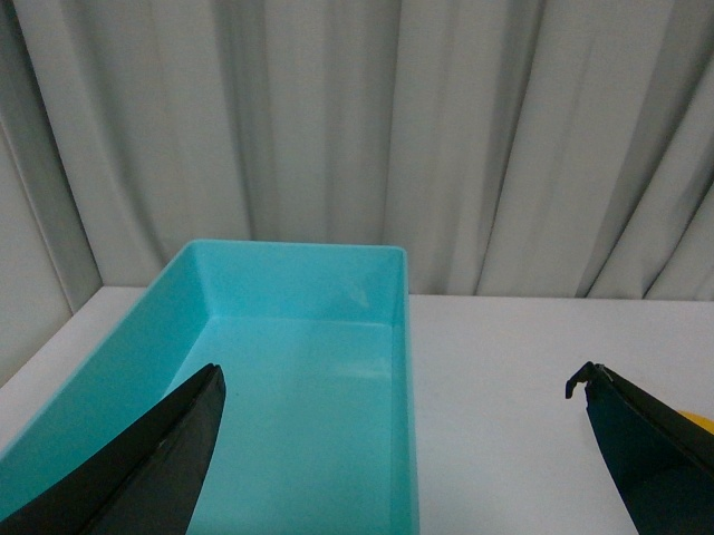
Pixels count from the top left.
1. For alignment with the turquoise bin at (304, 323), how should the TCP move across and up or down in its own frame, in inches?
left 2.8, down 9.7
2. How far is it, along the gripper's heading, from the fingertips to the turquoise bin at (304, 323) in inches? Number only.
13.9
